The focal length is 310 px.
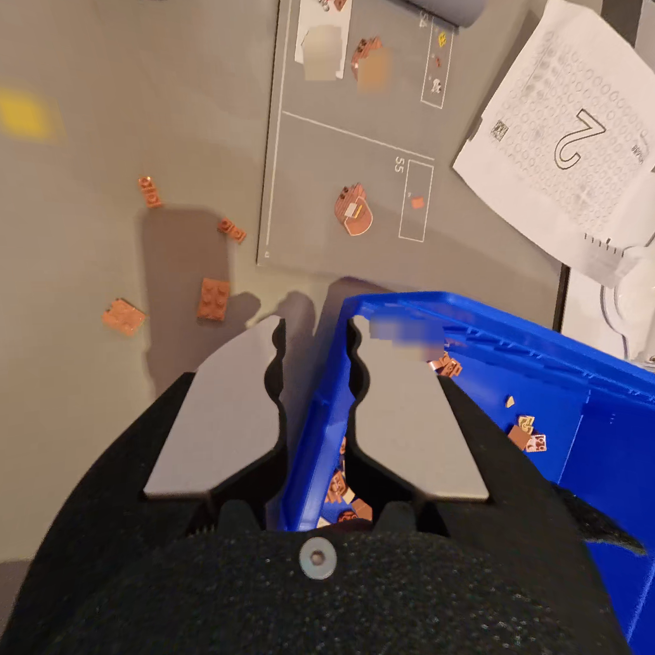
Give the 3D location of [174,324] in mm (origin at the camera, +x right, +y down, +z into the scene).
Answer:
(-95, -1, 190)

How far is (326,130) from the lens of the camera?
0.212m

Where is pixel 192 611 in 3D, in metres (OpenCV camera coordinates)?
(-0.019, 0.040, 0.041)

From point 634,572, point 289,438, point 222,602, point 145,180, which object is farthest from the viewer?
point 634,572

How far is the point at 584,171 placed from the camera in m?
0.281

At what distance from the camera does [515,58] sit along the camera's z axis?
0.260 metres

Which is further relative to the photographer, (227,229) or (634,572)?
(634,572)

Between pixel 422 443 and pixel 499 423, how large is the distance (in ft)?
0.812

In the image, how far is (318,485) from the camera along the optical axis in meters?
0.173

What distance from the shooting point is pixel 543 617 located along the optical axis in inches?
1.70

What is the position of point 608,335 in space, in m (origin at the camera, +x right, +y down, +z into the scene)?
(0.275, 0.009, 0.317)

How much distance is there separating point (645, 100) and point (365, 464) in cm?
37.1

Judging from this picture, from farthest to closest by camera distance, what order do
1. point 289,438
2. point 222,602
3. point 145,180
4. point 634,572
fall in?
point 634,572
point 289,438
point 145,180
point 222,602

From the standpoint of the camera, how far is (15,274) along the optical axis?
16.3 centimetres

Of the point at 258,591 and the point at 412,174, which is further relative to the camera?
the point at 412,174

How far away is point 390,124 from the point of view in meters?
0.226

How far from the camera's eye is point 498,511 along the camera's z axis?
6.0 centimetres

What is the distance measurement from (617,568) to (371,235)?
33.5cm

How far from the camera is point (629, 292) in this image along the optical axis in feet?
1.017

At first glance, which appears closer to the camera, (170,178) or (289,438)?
(170,178)

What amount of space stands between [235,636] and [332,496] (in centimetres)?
19.9

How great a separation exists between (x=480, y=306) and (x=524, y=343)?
0.193ft

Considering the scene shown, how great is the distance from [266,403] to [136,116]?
19.1 cm
